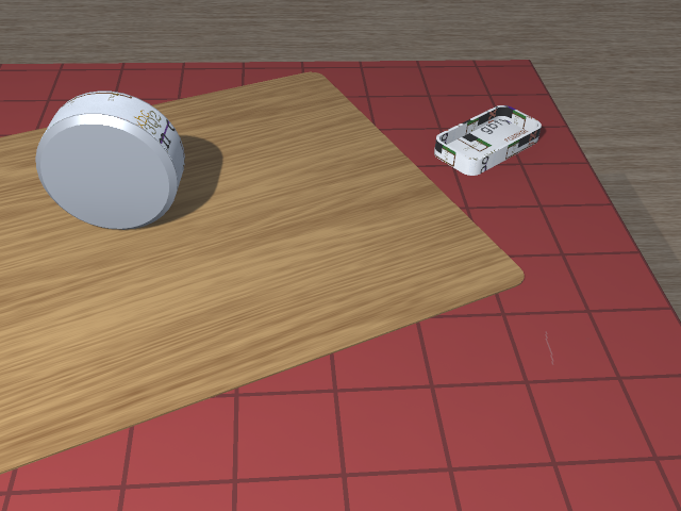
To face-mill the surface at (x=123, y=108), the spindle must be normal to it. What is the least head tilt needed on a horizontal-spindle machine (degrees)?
Approximately 71°.
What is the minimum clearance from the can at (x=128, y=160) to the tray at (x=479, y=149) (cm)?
Approximately 18.8 cm.
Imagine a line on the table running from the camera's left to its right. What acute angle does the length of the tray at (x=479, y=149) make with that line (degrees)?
Approximately 41°.
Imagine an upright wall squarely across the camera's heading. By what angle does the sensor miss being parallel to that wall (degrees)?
Approximately 41°.
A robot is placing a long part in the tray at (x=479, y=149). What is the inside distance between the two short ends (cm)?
Approximately 7.9 cm.
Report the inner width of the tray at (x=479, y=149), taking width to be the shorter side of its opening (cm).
Approximately 3.8 cm.
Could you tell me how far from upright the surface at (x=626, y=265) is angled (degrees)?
Approximately 90°.
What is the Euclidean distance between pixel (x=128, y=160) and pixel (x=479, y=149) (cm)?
Approximately 26.3 cm.
